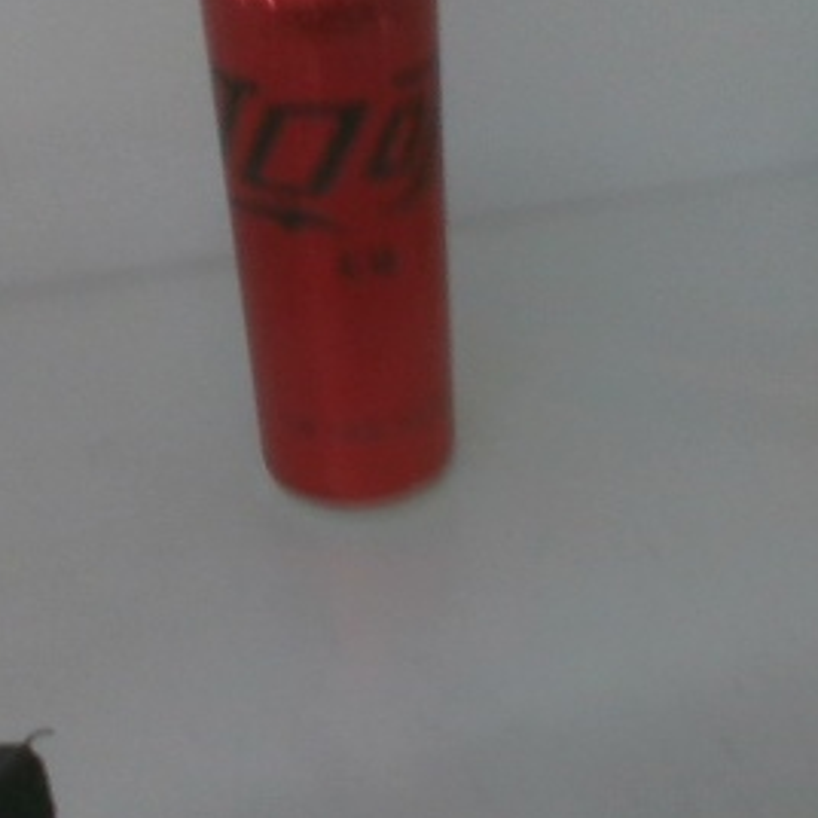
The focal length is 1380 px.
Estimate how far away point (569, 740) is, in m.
0.31
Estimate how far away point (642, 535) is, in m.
0.37
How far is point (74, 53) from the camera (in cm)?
48.0
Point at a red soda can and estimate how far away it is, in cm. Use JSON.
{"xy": [322, 28], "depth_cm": 29.9}
